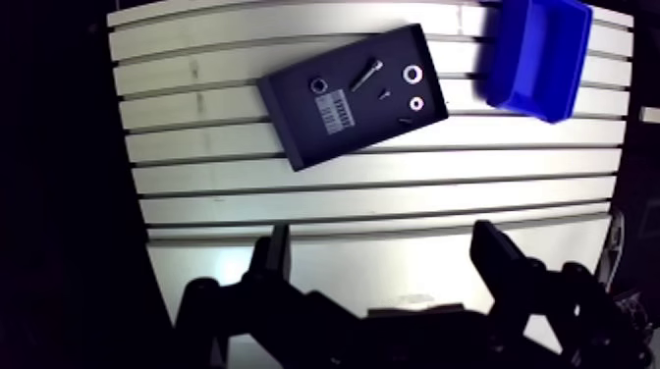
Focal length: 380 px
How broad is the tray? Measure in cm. 12.9
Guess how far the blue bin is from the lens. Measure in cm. 39.4
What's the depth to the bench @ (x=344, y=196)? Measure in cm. 52.3
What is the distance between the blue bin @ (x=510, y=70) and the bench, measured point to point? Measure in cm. 27.9
